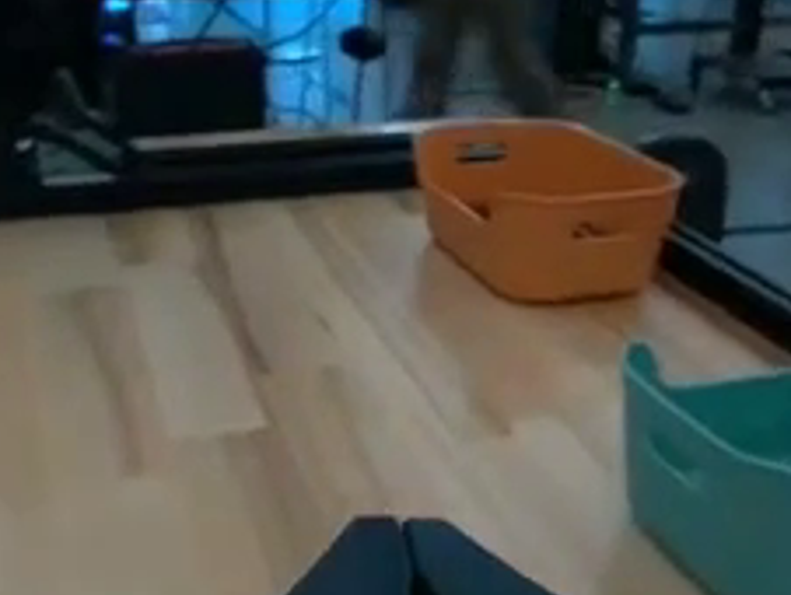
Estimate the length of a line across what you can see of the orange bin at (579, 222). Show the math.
True size ≈ 13.2 cm
Edges: (428, 211), (673, 211)
Apparent size = 673 − 428 = 245 px
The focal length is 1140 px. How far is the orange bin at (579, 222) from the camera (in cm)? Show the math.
Depth = focal length × true size / apparent size = 1140 × 13.2 / 245 = 61.4 cm
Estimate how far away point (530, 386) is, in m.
0.500
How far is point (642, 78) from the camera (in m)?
4.898
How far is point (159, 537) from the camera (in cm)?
39.5
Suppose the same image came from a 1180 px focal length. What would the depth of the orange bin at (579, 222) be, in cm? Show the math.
Depth = focal length × true size / apparent size = 1180 × 13.2 / 245 = 63.6 cm
